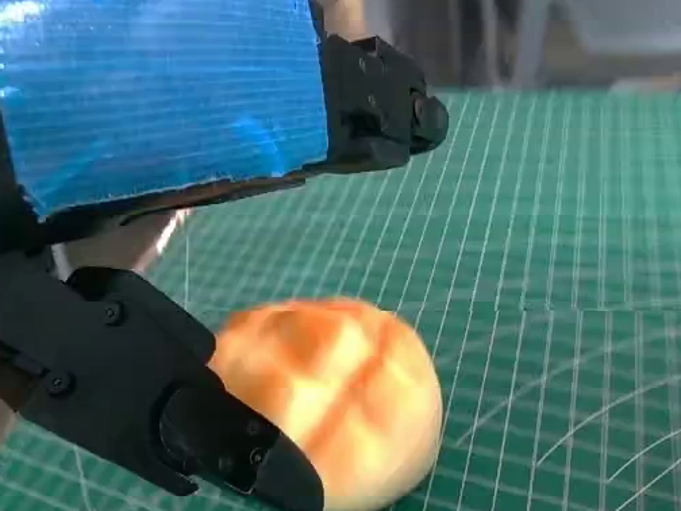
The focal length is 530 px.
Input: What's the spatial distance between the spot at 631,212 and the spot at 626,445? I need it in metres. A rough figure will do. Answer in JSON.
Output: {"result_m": 0.11}
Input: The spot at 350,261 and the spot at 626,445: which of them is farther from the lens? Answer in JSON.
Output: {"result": "spot at 350,261"}
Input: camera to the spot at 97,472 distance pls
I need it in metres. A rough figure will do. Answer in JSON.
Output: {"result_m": 0.19}
